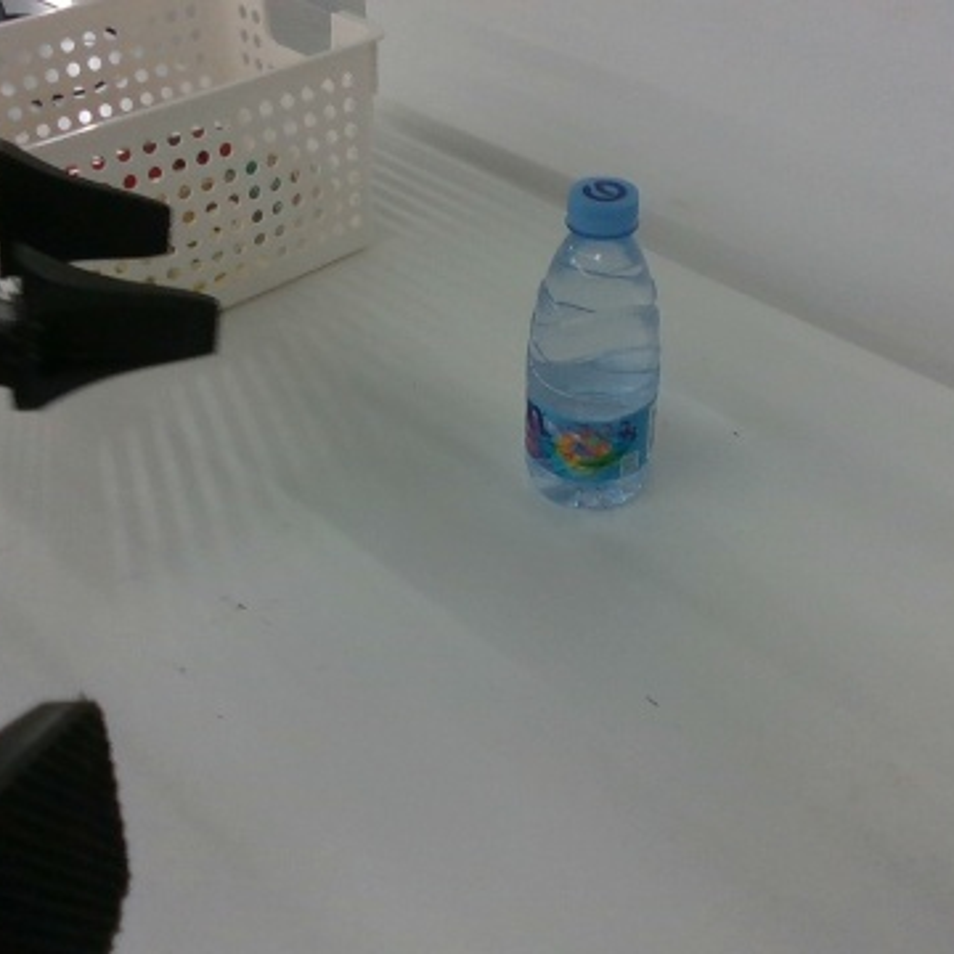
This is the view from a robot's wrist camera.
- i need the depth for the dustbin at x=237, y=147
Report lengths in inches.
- roughly 27.6 inches
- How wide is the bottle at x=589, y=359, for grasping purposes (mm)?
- roughly 63 millimetres
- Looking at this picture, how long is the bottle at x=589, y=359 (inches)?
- roughly 6.5 inches
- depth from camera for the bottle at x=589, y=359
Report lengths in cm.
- roughly 55.3 centimetres
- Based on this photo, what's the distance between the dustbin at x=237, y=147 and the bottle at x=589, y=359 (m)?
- roughly 0.281 metres
